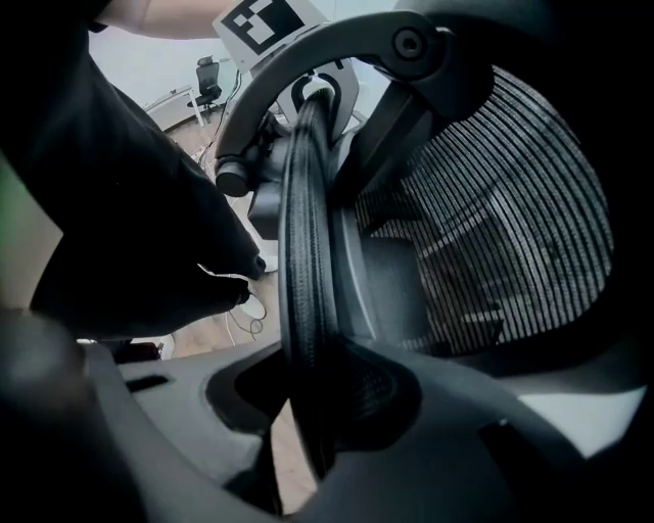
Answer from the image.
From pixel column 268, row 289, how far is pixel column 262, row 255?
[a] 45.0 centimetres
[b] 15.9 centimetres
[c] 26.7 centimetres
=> c
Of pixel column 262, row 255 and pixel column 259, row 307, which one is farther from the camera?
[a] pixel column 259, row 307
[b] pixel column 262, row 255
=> b
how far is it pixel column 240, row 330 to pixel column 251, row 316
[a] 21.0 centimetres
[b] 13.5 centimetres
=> b
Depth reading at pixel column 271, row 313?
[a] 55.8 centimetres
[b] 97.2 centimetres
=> b
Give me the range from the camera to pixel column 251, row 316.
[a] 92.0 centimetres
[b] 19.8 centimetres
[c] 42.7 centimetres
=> a
